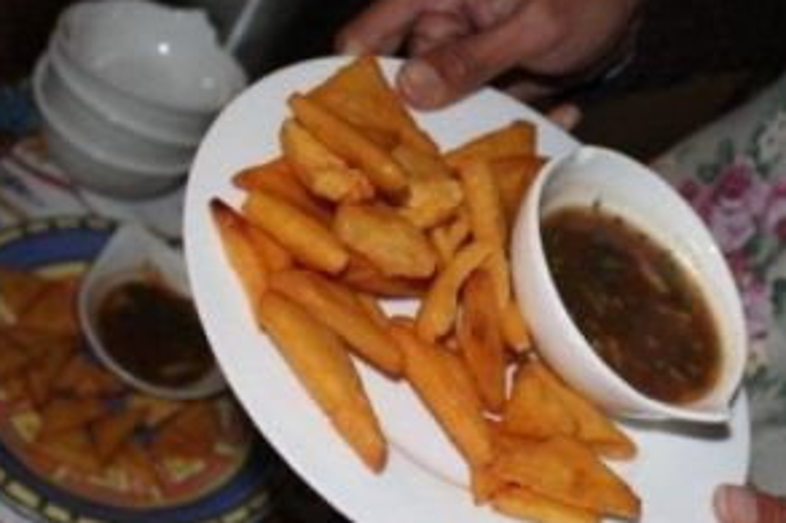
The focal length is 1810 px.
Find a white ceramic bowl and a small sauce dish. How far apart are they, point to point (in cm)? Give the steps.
White ceramic bowl: pixel (666, 231), depth ≈ 70.2 cm
Small sauce dish: pixel (629, 291), depth ≈ 67.9 cm
Offset in the image plane ≈ 2.6 cm
Depth offset = 70.2 - 67.9 = 2.3 cm
Total distance = √(offset in the image plane² + depth offset²) = √(2.6² + 2.3²) = 3.5 cm
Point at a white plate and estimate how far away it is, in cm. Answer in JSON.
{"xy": [419, 446], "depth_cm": 62.4}
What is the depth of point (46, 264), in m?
0.81
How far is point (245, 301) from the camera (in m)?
0.60
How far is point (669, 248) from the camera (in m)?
0.70
